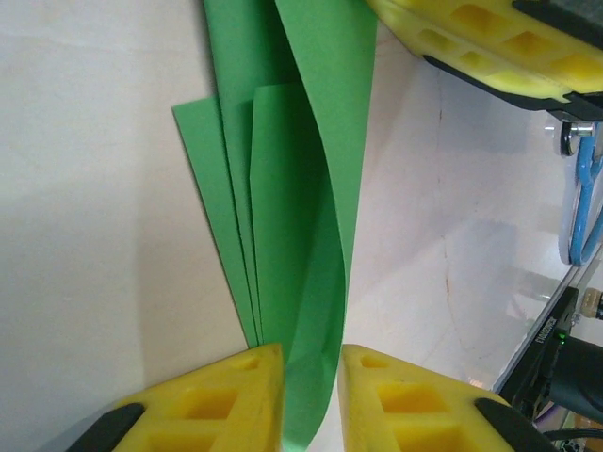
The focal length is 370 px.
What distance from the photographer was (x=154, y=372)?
2.85 inches

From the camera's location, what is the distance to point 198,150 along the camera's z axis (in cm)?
6.8

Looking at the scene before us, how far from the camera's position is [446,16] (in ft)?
0.24

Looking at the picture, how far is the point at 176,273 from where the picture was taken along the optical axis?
0.233 ft

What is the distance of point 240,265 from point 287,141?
28 mm

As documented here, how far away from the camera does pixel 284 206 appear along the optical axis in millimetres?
82

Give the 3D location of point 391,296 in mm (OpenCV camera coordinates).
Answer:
(32, 25, 132)

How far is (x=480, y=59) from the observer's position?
3.54 inches

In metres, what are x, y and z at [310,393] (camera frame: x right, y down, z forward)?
(0.002, 0.045, 0.099)

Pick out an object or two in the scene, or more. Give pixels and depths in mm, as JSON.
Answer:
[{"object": "desk", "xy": [86, 236], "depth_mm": 59}, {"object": "green paper", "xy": [301, 188], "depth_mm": 84}]

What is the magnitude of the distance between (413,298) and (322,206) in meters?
0.07

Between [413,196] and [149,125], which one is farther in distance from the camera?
[413,196]

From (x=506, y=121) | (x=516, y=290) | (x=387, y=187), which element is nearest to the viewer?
(x=387, y=187)

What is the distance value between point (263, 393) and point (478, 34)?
8.4 centimetres

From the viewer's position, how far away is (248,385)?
70mm

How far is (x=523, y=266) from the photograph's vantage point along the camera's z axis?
0.820ft

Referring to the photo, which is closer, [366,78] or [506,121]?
[366,78]

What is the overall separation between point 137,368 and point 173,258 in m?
0.02
